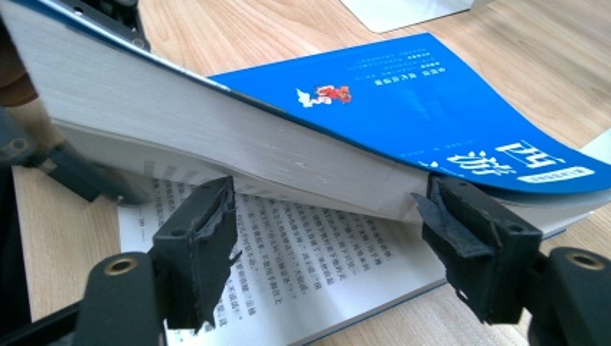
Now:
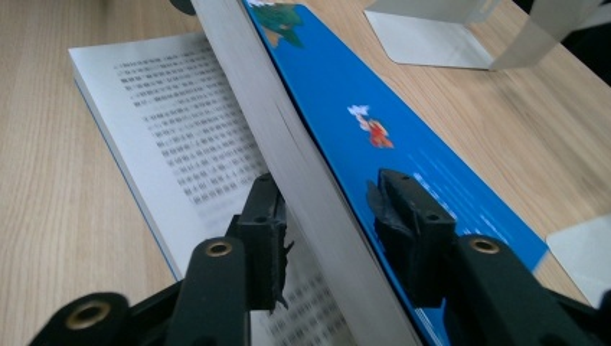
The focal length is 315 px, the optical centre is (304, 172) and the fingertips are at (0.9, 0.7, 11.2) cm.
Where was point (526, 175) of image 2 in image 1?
[535, 103]
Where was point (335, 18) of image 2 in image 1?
[307, 8]
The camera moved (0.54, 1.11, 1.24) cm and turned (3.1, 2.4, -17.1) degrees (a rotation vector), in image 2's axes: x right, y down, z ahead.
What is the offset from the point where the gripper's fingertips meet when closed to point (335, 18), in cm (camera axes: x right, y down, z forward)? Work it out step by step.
In image 1: (307, 8)
Lens distortion: small
Corrected for the turn = (307, 8) rotated by (-3.1, -2.4, 17.1) degrees = (338, 35)
Parallax in y = 35 − 18 = 17 px
Pixels from centre = 35 − 172 = -137 px
Depth = (focal length × move down − pixels from centre × move ahead) ÷ parallax = (315 × 1.11 − (-137) × 1.24) ÷ 17 = (349.65 − (-169.88)) ÷ 17 = 519.53 ÷ 17 = 30.6 cm
Right of the camera ≈ 2.9 cm
Down from the camera ≈ -15.2 cm
From the fingertips = (right, down, depth) − fingertips = (2.9, -15.2, 30.6) − (0.9, 0.7, 11.2) = (2.0, -15.9, 19.4) cm
Between the fingers? no
